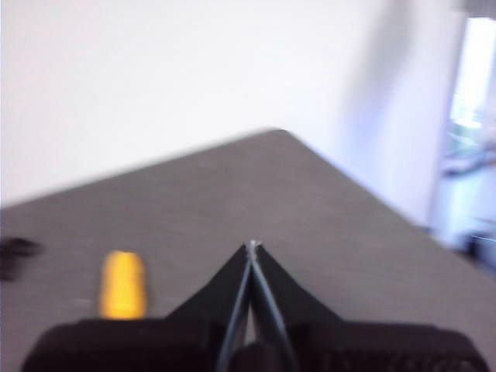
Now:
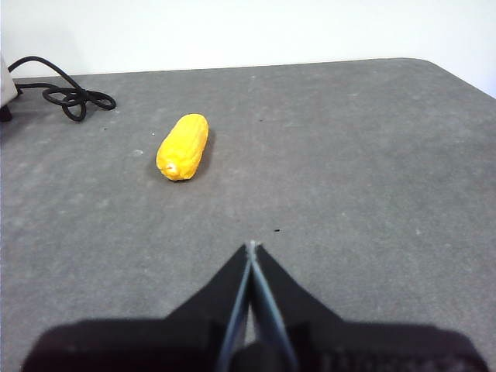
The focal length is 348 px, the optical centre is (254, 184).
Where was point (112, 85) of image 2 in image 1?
[25, 221]
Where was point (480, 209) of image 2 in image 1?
[345, 285]
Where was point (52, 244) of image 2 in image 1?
out of view
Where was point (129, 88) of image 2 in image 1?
[44, 221]
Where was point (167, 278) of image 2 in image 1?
out of view
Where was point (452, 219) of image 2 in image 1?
[329, 300]
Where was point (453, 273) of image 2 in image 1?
hidden
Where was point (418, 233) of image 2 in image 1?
hidden
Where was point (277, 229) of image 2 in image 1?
hidden
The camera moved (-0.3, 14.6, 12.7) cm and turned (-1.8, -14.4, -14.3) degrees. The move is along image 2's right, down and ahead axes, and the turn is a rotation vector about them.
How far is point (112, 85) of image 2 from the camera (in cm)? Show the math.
Same point in image 1: (25, 221)
Lens distortion: small
Without the rotation = (25, 221) rotated by (1.8, 14.4, 14.3) degrees = (133, 166)
Parallax in y = 166 − 85 = 81 px
Pixels from centre = 166 − 184 = -18 px
Depth = (focal length × move down − pixels from centre × move ahead) ÷ parallax = (348 × 14.6 − (-18) × 12.7) ÷ 81 = (5080.8 − (-228.6)) ÷ 81 = 5309.4 ÷ 81 = 65.5 cm
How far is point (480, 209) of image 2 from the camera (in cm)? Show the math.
Same point in image 1: (345, 285)
Lens distortion: small
Without the rotation = (345, 285) rotated by (1.8, 14.4, 14.3) degrees = (414, 315)
Parallax in y = 315 − 209 = 106 px
Pixels from centre = 315 − 184 = 131 px
Depth = (focal length × move down − pixels from centre × move ahead) ÷ parallax = (348 × 14.6 − 131 × 12.7) ÷ 106 = (5080.8 − 1663.7) ÷ 106 = 3417.1 ÷ 106 = 32.2 cm
